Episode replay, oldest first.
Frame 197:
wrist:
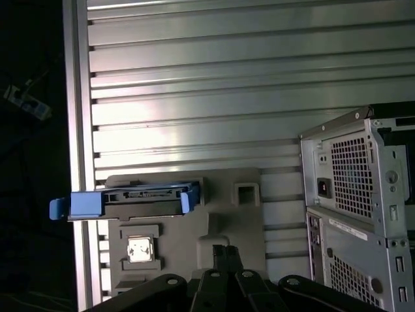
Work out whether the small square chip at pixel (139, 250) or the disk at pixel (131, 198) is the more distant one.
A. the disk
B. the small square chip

B

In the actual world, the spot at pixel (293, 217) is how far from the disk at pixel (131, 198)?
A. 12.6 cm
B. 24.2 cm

B

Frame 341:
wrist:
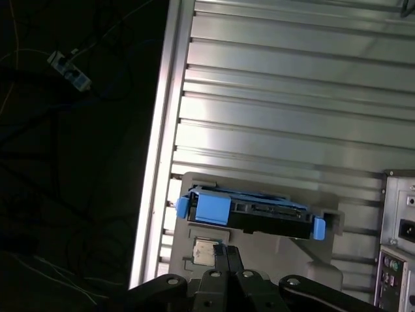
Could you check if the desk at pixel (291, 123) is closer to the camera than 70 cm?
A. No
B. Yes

B

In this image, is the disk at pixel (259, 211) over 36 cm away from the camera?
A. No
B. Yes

A

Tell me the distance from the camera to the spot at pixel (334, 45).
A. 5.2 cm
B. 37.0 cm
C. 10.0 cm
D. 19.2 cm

B

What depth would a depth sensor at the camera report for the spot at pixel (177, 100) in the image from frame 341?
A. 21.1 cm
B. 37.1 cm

B

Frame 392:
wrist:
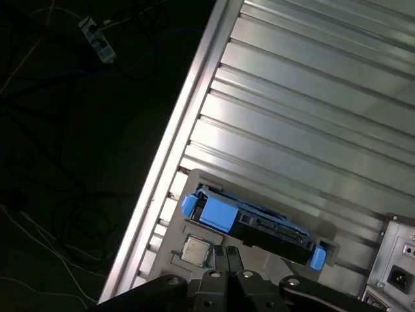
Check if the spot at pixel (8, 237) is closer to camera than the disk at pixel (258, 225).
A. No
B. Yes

A

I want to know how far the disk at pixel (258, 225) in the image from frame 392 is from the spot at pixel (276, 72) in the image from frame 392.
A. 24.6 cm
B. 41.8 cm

A

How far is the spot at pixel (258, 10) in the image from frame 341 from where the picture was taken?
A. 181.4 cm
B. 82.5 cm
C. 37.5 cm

C

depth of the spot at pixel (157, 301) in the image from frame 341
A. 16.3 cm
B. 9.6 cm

B

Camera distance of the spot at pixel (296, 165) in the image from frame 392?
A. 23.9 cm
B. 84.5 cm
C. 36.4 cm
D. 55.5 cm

C

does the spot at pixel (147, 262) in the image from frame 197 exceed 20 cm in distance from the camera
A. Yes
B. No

A

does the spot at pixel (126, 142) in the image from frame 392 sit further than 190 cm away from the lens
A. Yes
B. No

B

